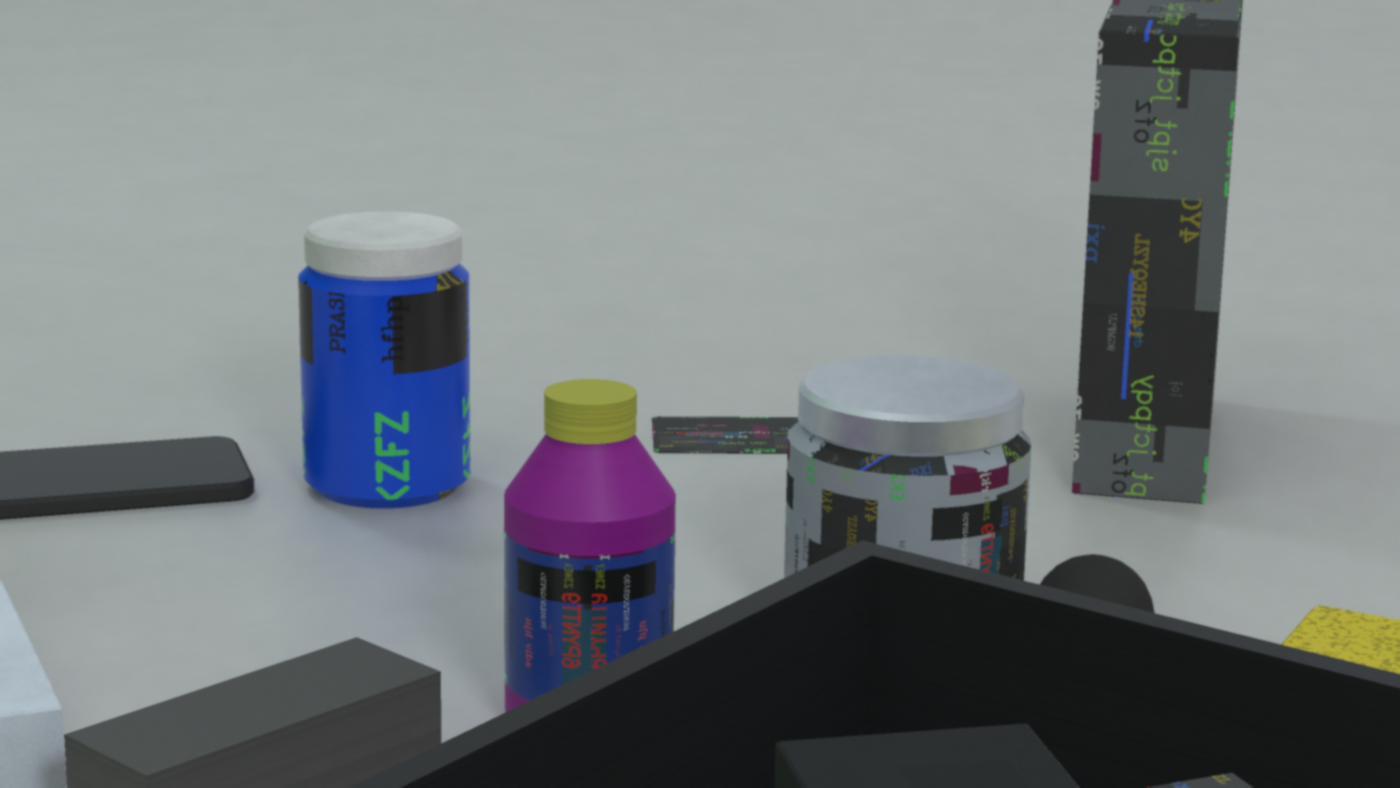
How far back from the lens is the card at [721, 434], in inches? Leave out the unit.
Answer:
47.4
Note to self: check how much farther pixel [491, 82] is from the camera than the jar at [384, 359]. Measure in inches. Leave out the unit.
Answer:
40.1
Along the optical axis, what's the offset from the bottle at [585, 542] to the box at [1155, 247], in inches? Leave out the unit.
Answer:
9.8
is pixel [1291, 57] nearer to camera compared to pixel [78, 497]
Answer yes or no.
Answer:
No.
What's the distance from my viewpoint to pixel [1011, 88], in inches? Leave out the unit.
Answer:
83.0
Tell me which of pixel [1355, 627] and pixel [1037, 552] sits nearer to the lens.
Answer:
pixel [1355, 627]
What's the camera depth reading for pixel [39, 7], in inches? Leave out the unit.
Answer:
96.0
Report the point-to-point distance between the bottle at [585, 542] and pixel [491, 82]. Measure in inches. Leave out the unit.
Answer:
50.6
